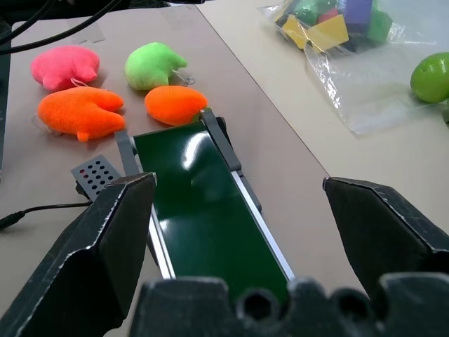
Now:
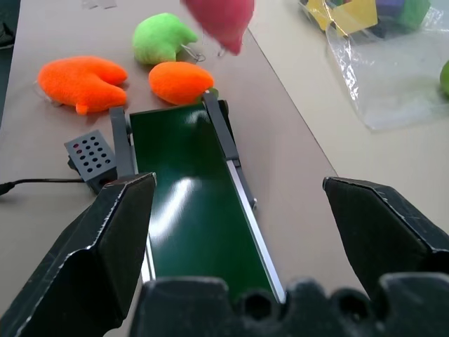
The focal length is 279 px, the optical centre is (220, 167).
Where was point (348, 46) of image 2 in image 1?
[325, 61]
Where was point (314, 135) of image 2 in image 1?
[305, 143]
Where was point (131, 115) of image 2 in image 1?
[135, 137]
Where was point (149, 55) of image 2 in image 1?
[142, 81]
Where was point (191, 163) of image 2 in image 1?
[198, 176]
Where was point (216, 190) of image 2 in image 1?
[224, 199]
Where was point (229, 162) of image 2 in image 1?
[233, 172]
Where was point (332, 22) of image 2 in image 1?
[309, 41]
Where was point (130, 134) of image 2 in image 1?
[136, 155]
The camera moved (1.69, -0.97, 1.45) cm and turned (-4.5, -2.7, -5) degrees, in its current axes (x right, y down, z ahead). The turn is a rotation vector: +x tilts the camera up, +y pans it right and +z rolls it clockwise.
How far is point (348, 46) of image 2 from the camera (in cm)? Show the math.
In image 1: (325, 61)
Lens distortion: small
With the camera's turn undone = (325, 61) rotated by (4.5, 2.7, 5) degrees = (354, 43)
Parallax in x = 354 − 348 = 6 px, too small to triangulate
Estimated depth ≈ 44.6 cm
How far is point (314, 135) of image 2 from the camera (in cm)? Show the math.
In image 1: (305, 143)
Lens distortion: small
With the camera's turn undone = (305, 143) rotated by (4.5, 2.7, 5) degrees = (323, 129)
Parallax in x = 323 − 314 = 9 px, too small to triangulate
Estimated depth ≈ 35.3 cm
